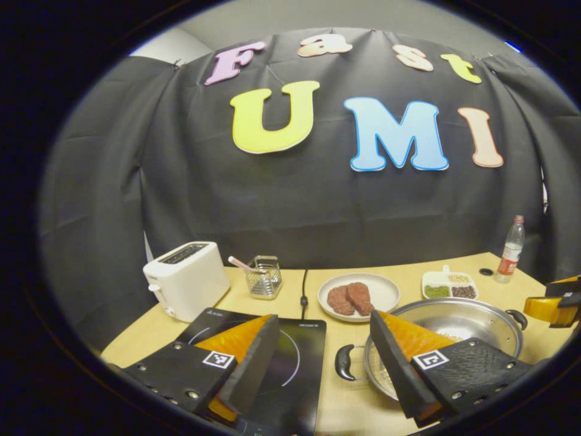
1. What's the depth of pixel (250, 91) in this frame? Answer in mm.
Depth: 620 mm.
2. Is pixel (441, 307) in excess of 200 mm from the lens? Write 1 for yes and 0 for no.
1
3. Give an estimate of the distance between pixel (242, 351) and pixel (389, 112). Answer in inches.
It comes to 30.9 in.
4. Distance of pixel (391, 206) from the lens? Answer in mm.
Approximately 597 mm.
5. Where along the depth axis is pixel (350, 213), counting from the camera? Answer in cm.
I'd say 63.3 cm.
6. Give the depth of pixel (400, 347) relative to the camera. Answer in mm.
71 mm, roughly.
